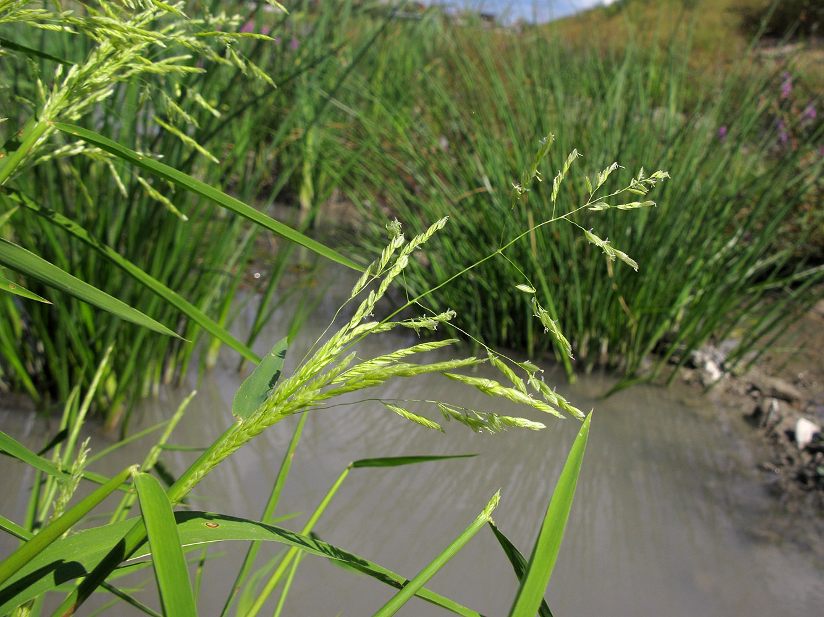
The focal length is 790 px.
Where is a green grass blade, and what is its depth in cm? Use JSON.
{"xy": [205, 192], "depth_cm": 27.0}
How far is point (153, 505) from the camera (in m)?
0.225
